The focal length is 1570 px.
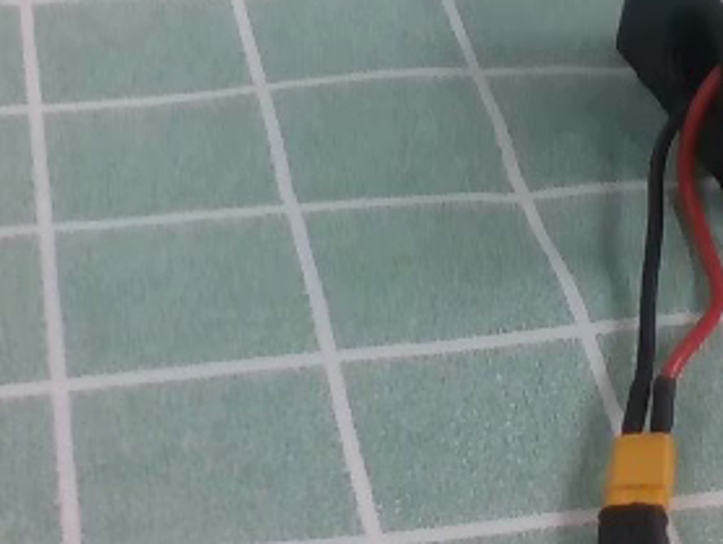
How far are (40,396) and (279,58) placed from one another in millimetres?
107

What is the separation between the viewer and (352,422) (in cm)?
27.3

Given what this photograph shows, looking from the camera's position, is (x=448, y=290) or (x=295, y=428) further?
(x=448, y=290)

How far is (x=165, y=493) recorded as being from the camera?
260 mm

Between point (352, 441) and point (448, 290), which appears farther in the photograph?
point (448, 290)

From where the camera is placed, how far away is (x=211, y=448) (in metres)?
0.27

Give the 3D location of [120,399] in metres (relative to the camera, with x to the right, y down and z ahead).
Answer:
(-0.042, 0.022, 0.274)

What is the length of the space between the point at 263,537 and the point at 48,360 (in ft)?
0.17

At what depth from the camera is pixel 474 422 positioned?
0.28 metres

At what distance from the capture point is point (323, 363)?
0.927 feet

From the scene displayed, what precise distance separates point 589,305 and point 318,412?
5.8 centimetres

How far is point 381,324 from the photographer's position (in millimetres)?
290

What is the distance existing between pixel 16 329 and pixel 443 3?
0.14 metres

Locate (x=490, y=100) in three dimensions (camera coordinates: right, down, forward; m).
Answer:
(0.028, -0.037, 0.340)

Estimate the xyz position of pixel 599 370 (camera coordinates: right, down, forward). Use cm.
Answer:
(4.3, 1.8, 28.6)

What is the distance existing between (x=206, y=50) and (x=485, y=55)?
62mm

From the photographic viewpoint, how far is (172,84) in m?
0.34

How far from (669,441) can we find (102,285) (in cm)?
10.6

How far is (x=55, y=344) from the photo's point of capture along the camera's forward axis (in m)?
0.28

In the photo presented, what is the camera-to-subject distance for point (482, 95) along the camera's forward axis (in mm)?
340
